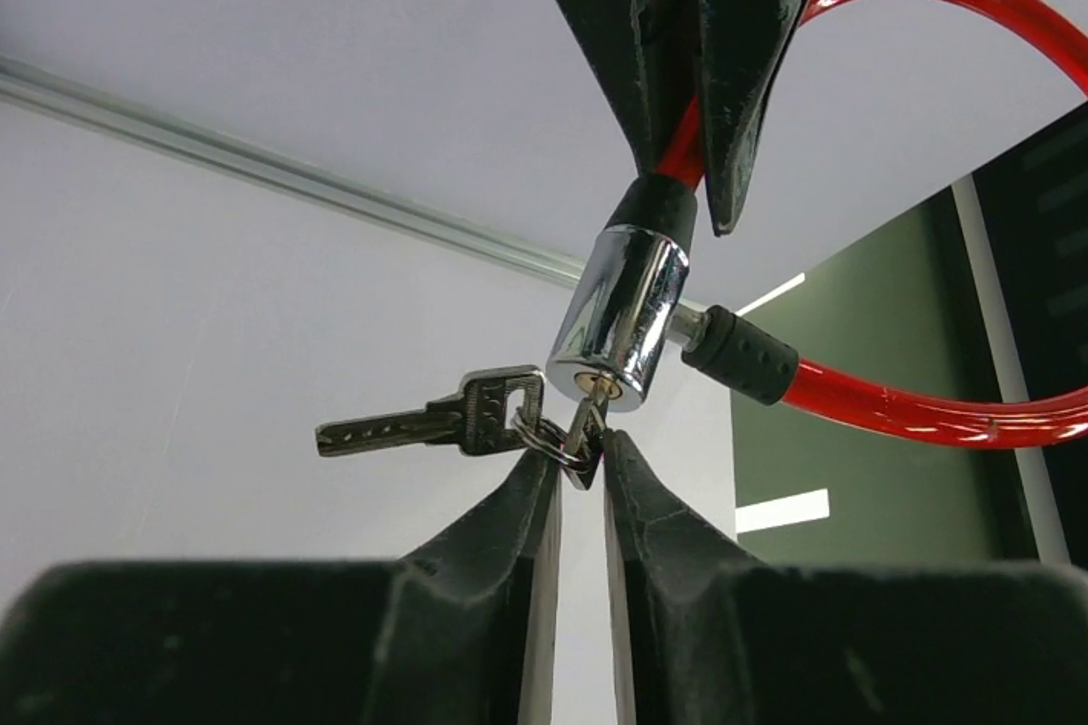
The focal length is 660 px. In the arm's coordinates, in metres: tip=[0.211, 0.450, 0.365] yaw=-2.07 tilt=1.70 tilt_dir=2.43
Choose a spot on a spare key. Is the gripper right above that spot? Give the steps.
Spare key: at (403, 429)
Where the gripper would land: (443, 414)
Gap right in the picture: about -0.001 m
Gap up in the picture: about 0.004 m
Picture right, in the arm's axes = (cos(yaw), sin(yaw)) = (cos(-2.07), sin(-2.07)) = (-0.479, -0.878)
Picture up, in the arm's axes = (-sin(yaw), cos(yaw)) = (0.878, -0.479)
Move = gap right * picture right + gap up * picture up = -0.001 * (-0.479, -0.878) + 0.004 * (0.878, -0.479) = (0.004, -0.001) m
Goal = tip + move = (0.211, 0.450) + (0.004, -0.001) = (0.215, 0.449) m
Distance to move = sqrt(0.004^2 + (-0.001)^2) = 0.004 m
Lined up (within 0.02 m)? 0.004 < 0.02, so yes
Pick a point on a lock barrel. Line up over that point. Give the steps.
Lock barrel: at (621, 316)
Where the gripper would land: (443, 414)
Gap right in the picture: about 0.011 m
Gap up in the picture: about -0.028 m (measured parallel to the ground, though from here the point appears above the landing spot)
Picture right, in the arm's axes = (cos(yaw), sin(yaw)) = (cos(-2.07), sin(-2.07)) = (-0.479, -0.878)
Picture up, in the arm's axes = (-sin(yaw), cos(yaw)) = (0.878, -0.479)
Move = gap right * picture right + gap up * picture up = 0.011 * (-0.479, -0.878) + (-0.028) * (0.878, -0.479) = (-0.030, 0.004) m
Goal = tip + move = (0.211, 0.450) + (-0.030, 0.004) = (0.181, 0.454) m
Distance to move = sqrt((-0.030)^2 + 0.004^2) = 0.030 m
Already lined up (within 0.02 m)? 0.030 >= 0.02, so no
